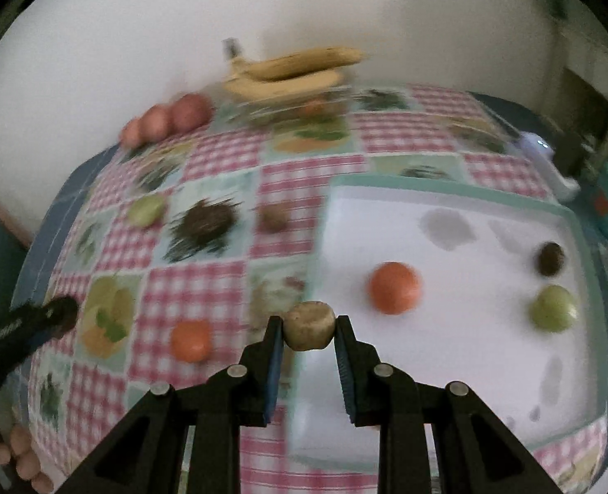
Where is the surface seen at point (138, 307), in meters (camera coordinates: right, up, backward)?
(-0.177, -0.063, -0.223)

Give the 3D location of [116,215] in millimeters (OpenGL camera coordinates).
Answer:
(-295, 54, -317)

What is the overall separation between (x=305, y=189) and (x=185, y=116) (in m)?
0.301

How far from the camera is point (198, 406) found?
0.063 m

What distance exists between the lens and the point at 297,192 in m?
0.266

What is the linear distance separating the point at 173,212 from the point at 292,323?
0.252m

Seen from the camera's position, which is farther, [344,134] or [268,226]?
[344,134]

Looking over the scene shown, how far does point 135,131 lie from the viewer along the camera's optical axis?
403 mm

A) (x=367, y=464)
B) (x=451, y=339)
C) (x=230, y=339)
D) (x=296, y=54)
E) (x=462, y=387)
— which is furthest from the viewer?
(x=296, y=54)

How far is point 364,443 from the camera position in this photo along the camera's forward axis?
133 millimetres

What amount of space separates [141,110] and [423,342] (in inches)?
26.83

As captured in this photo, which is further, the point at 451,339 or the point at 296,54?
the point at 296,54

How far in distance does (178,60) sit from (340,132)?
386 mm

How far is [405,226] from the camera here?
0.221m

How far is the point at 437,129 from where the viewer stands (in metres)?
0.295

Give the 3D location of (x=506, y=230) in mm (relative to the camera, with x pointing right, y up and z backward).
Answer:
(209, 20, -200)

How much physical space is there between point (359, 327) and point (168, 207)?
0.892ft

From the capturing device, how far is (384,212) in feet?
0.761

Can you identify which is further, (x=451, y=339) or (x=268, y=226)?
(x=268, y=226)

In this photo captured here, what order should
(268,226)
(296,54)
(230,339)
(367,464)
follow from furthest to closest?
(296,54)
(268,226)
(230,339)
(367,464)

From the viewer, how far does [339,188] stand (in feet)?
0.781

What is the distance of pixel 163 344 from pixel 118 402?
0.090m

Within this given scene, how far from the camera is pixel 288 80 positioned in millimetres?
300
